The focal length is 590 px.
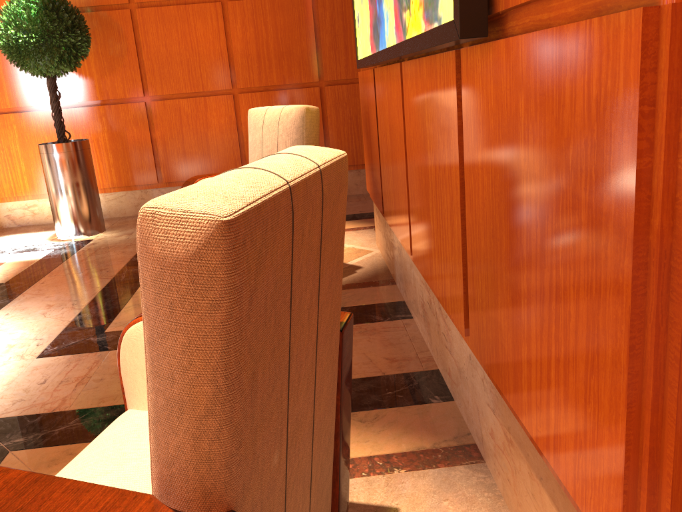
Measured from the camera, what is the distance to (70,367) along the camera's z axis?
2.50m

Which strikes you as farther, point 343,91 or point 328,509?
point 343,91

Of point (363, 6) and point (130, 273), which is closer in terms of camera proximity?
point (363, 6)

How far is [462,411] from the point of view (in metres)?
1.89

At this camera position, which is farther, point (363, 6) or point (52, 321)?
point (52, 321)

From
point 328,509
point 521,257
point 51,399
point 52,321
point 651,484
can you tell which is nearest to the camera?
point 651,484

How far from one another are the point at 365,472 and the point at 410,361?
0.68 m

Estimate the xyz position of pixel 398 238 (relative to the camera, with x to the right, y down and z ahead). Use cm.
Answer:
(27, 3, 280)

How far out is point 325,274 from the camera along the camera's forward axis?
1.03 metres

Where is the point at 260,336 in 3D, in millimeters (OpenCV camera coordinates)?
(-102, 131, 746)

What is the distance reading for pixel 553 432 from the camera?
1.04 metres

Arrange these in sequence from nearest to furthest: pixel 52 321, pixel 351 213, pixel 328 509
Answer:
pixel 328 509
pixel 52 321
pixel 351 213

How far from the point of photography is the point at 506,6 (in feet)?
3.47

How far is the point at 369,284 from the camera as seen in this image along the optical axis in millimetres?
3197

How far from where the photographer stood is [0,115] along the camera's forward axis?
532 cm

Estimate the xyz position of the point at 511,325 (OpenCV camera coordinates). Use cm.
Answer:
(35, 19, 121)

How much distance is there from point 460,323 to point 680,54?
1.09 m

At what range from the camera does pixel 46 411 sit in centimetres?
216

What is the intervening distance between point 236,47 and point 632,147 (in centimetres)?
505

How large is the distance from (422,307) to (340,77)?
138 inches

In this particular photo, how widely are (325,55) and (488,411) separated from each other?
4388 millimetres

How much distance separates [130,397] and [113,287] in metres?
2.30

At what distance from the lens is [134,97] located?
5384 millimetres
